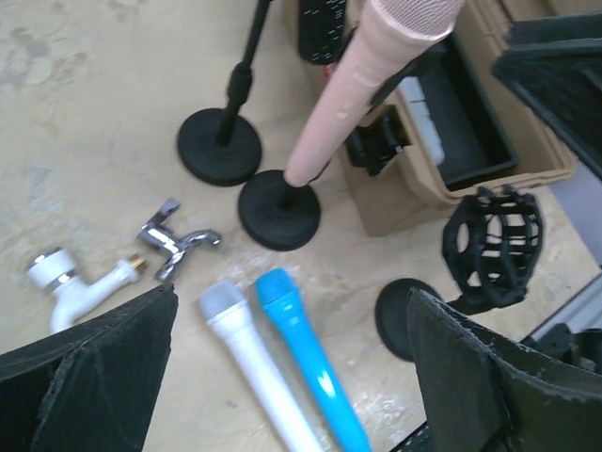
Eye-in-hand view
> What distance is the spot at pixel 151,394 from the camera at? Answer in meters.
0.125 m
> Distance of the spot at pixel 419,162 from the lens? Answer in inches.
15.8 in
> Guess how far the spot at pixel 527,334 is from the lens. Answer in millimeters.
593 mm
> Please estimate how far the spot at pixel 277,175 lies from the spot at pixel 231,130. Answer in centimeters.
8.1 cm
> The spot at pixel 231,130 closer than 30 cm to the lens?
no
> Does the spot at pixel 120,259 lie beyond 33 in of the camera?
no
